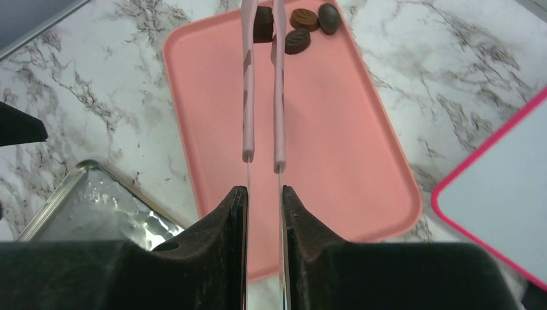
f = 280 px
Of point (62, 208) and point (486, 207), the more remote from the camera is point (62, 208).
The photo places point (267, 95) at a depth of 0.325 m.
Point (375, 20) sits 0.344 m from the camera.
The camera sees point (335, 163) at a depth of 0.301 m.
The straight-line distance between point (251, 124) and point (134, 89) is 0.257 m.
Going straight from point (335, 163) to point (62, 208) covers 0.304 m.
